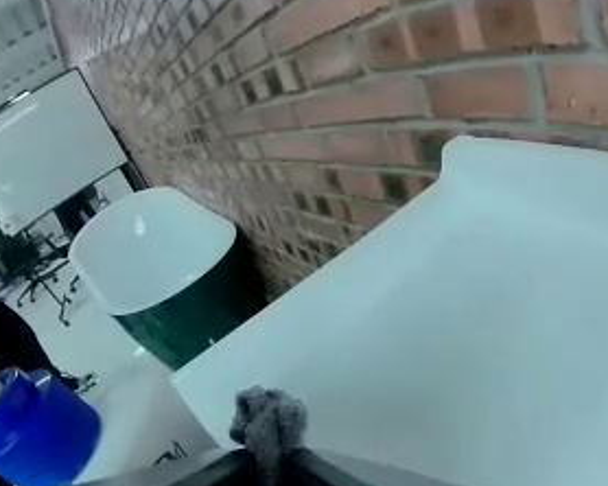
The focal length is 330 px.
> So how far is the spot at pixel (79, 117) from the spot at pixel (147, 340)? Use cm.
~212.8 centimeters
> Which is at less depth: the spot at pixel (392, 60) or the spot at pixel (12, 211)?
The spot at pixel (392, 60)
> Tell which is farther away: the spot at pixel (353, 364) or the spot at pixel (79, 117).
The spot at pixel (79, 117)
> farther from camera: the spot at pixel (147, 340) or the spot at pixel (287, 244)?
The spot at pixel (147, 340)
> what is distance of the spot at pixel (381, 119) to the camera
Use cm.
~40.7 centimeters
